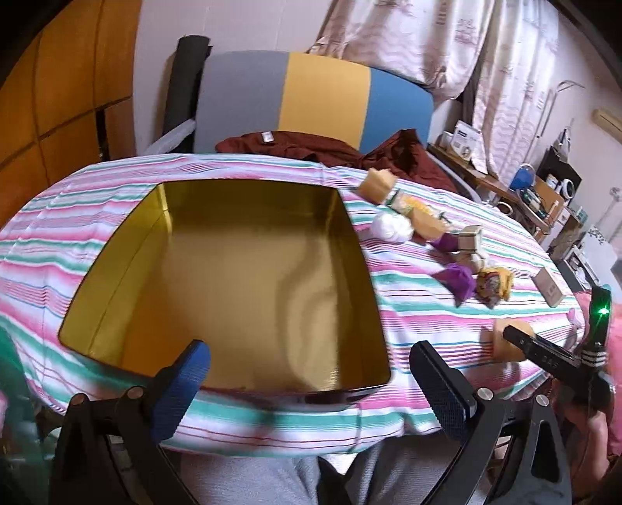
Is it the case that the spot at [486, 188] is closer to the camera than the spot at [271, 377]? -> no
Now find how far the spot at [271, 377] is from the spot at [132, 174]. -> Somewhere around 52.5 cm.
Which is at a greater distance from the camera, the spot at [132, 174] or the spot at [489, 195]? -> The spot at [489, 195], I'd say.
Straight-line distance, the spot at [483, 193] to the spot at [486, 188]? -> Close to 3.2 cm.
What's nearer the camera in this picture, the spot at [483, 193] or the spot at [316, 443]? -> The spot at [316, 443] is in front.
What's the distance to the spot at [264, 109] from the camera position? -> Estimated at 83.9 cm.
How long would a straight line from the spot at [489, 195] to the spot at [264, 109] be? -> That's roughly 127.0 cm.
